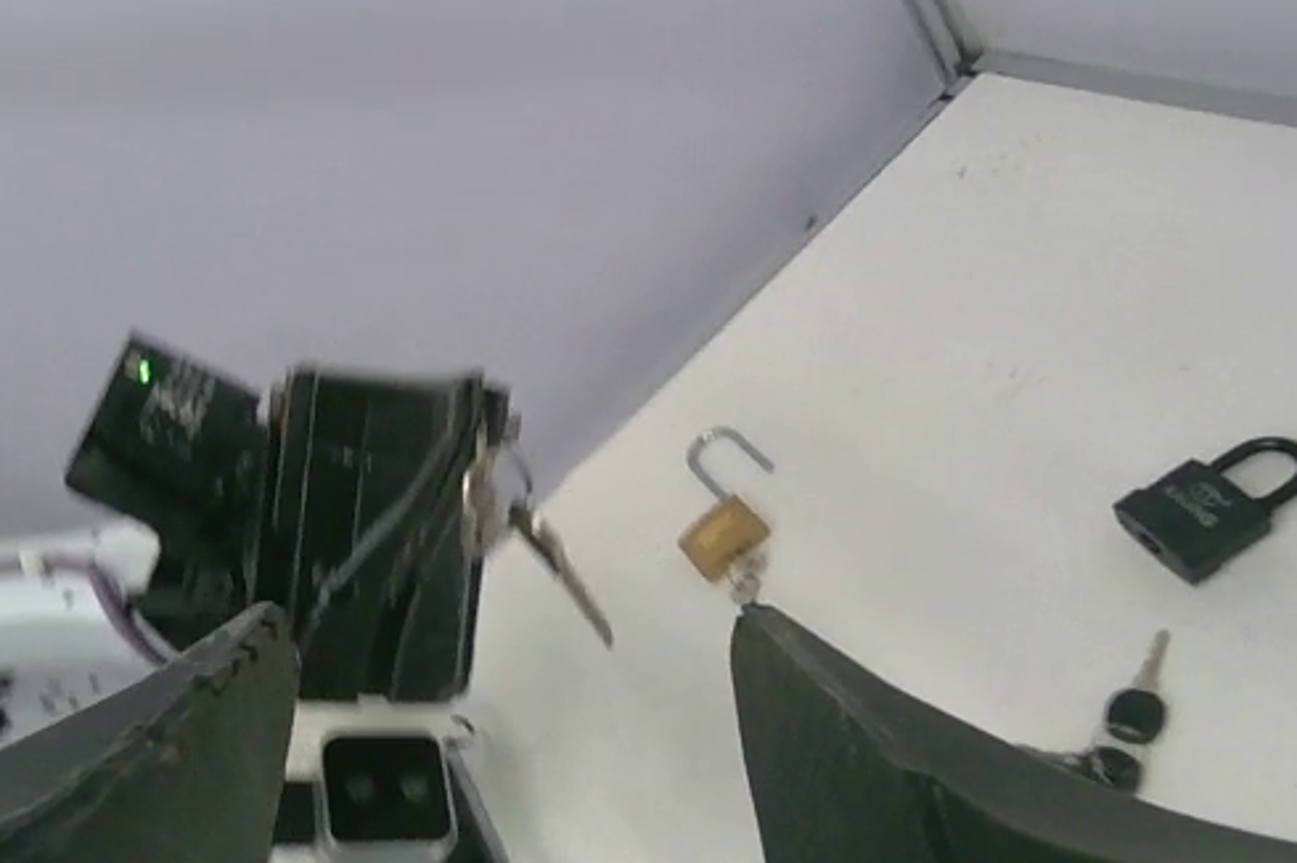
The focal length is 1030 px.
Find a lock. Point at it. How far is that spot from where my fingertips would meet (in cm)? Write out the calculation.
Where the fingertips would meet: at (515, 622), depth ≈ 14.9 cm
Lock: at (1195, 517), depth ≈ 52.4 cm
Forward = object depth − fingertip depth = 52.4 − 14.9 = 37.5 cm
Right of the fingertips ≈ 34.5 cm
Down from the fingertips ≈ -0.9 cm
Total distance = √(forward² + right² + down²) = √(37.5² + 34.5² + (-0.9)²) = 51.0 cm
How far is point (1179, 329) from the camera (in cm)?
61.6
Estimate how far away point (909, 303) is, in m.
0.771
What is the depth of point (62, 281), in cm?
75.3
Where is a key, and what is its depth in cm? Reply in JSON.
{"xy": [1136, 716], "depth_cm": 50.7}
